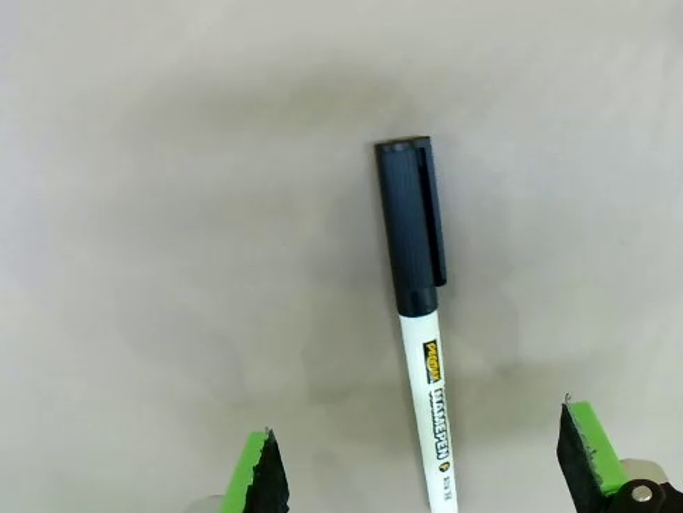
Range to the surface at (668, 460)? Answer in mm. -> About 167 mm.
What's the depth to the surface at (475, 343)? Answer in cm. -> Estimated at 15.7 cm.
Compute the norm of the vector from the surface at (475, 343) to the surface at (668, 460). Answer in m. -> It's about 0.108 m.
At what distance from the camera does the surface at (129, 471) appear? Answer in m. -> Looks like 0.179 m.
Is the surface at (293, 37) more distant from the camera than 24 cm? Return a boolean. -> false
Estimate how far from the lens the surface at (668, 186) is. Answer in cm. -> 13.9 cm or so.
